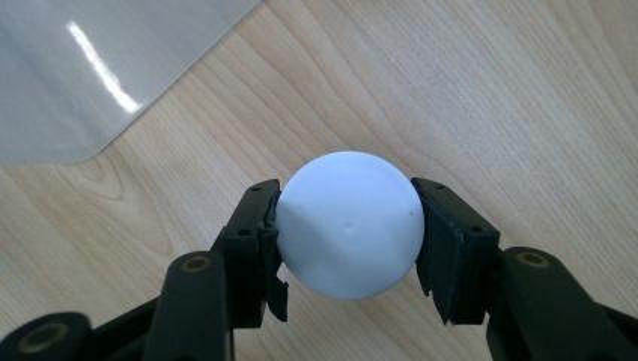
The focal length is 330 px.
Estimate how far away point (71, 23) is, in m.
0.159
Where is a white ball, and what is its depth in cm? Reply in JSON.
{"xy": [351, 223], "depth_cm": 8.6}
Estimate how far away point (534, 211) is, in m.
0.155
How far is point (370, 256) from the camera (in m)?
0.085
